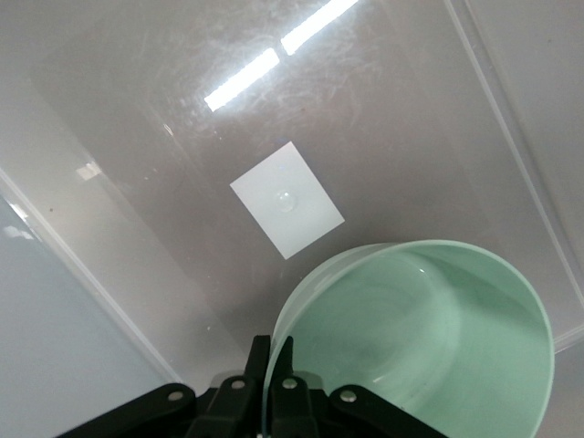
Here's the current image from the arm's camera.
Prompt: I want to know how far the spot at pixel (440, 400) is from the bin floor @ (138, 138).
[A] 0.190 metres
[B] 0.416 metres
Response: A

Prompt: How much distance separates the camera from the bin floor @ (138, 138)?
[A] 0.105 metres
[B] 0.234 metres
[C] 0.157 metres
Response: C

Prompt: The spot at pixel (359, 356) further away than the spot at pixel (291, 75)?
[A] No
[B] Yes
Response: B

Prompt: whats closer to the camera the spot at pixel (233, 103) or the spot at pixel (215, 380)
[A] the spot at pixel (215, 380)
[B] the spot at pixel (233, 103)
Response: B

